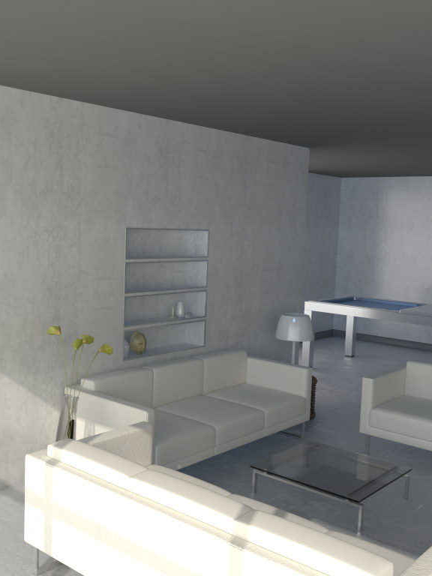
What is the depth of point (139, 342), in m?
5.137
